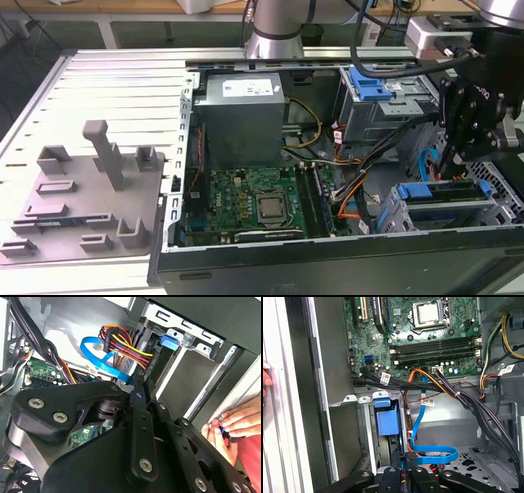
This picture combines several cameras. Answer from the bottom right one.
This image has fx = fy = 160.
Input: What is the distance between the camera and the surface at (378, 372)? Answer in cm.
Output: Approximately 31.2 cm.
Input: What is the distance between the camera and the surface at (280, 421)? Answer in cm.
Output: Approximately 36.3 cm.
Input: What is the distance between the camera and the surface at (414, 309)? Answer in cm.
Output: Approximately 29.4 cm.
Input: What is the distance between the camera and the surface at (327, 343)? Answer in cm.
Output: Approximately 22.5 cm.
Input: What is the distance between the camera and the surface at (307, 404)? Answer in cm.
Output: Approximately 16.4 cm.
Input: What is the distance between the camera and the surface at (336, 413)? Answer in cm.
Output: Approximately 23.8 cm.
